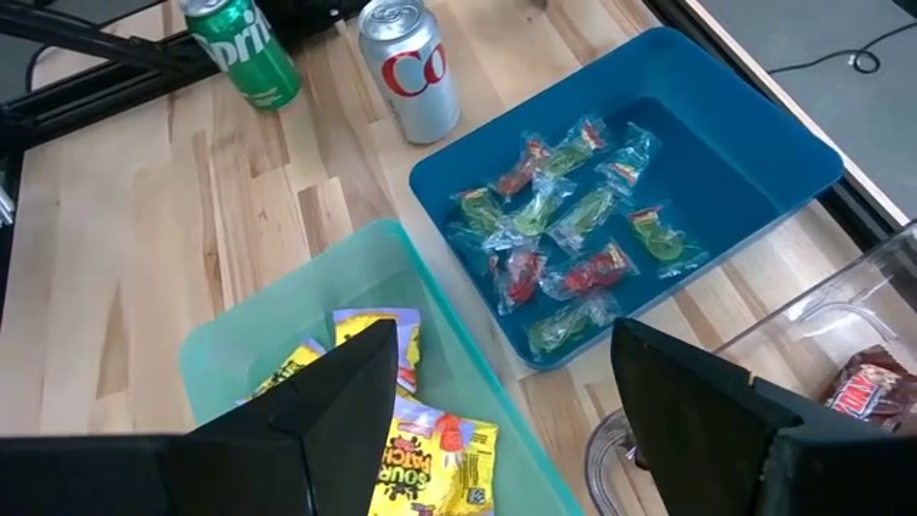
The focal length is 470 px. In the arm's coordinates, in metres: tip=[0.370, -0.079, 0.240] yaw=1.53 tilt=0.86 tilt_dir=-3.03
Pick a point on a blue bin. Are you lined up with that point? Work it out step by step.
Blue bin: at (745, 136)
Spot straight below the gripper: (547, 448)
Gap right in the image ~ 0.174 m
Gap up in the image ~ 0.221 m
Image right, in the arm's axes = (cos(yaw), sin(yaw)) = (cos(1.53), sin(1.53)) = (0.041, 0.999)
Image up, in the arm's axes = (-sin(yaw), cos(yaw)) = (-0.999, 0.041)
Move = gap right * image right + gap up * image up = 0.174 * (0.041, 0.999) + 0.221 * (-0.999, 0.041) = (-0.214, 0.183) m
Goal = tip + move = (0.370, -0.079) + (-0.214, 0.183) = (0.156, 0.104) m
Length of the move = sqrt((-0.214)**2 + 0.183**2) = 0.282 m
Lined up (within 0.02 m)? 0.282 >= 0.02, so no
